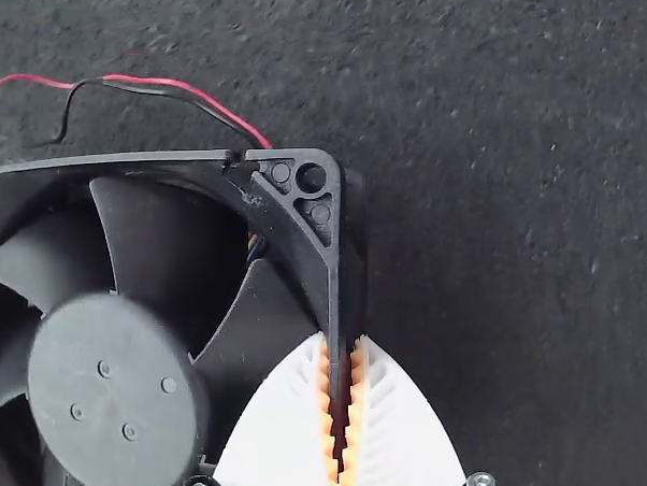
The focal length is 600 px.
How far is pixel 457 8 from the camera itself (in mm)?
139

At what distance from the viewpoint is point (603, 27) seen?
13.4cm

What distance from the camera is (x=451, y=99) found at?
0.140 meters

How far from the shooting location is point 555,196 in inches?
5.42

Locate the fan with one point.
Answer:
(145, 342)

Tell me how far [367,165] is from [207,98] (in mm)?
45

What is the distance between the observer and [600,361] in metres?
0.138

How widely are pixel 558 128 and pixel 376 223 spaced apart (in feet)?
0.173

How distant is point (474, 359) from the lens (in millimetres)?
142

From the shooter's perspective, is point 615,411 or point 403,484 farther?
point 615,411

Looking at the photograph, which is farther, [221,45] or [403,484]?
[221,45]

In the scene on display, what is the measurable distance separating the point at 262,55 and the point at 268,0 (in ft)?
0.053

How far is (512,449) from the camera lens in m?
0.141

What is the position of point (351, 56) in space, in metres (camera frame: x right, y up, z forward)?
(0.007, 0.047, 0.142)

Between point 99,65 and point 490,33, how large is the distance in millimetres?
107

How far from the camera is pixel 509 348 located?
0.140 meters

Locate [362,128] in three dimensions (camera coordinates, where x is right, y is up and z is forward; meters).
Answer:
(0.009, 0.028, 0.143)

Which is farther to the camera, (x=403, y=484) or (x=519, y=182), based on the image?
(x=519, y=182)
